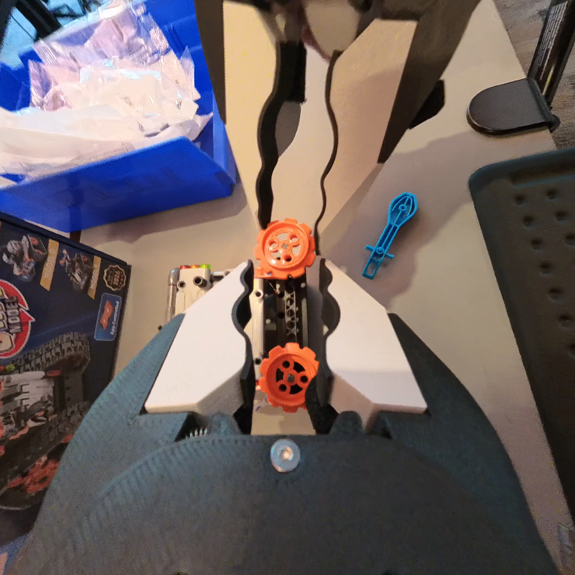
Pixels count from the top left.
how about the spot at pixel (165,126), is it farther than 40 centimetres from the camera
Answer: no
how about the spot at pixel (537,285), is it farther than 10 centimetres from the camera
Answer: yes
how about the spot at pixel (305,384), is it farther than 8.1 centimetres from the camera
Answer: yes
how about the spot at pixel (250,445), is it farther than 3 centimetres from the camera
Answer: yes
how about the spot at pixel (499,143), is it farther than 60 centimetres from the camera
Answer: no
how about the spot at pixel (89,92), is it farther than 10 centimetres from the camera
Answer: yes
